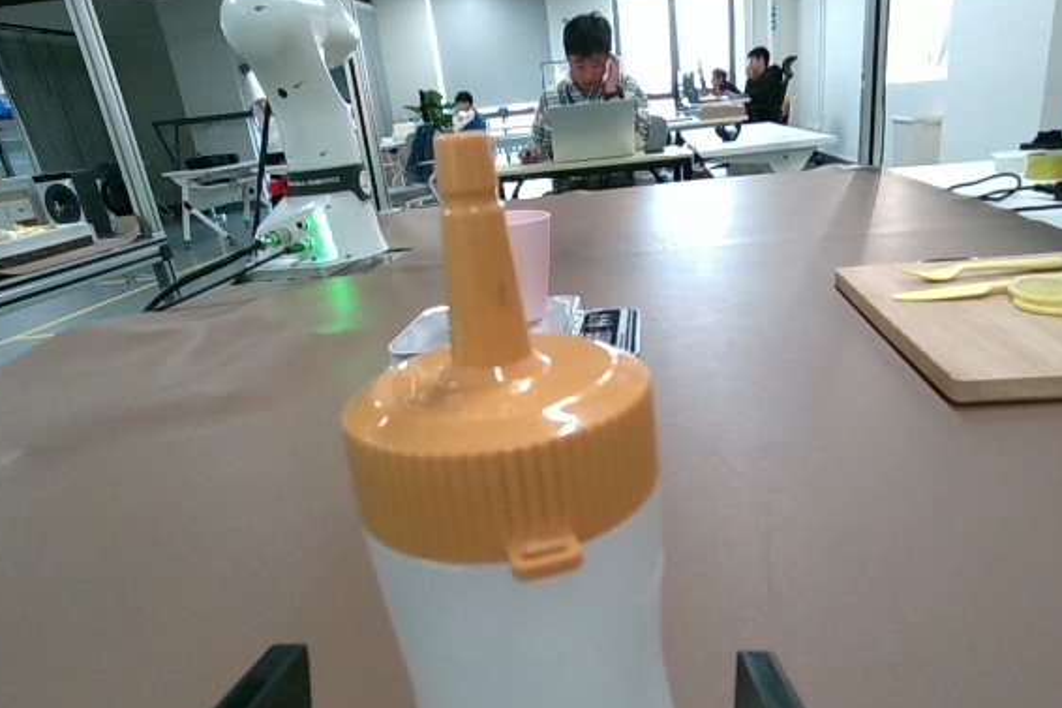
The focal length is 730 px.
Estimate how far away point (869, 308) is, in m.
0.63
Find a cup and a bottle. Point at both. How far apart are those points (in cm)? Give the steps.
Cup: pixel (531, 258), depth ≈ 56.9 cm
Bottle: pixel (520, 643), depth ≈ 11.0 cm
Difference in the image plane ≈ 15.0 cm
Depth difference = 56.9 - 11.0 = 45.9 cm
Total distance = √(difference in the image plane² + depth difference²) = √(15.0² + 45.9²) = 48.3 cm
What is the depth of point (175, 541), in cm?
39.8
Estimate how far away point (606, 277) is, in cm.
89.4
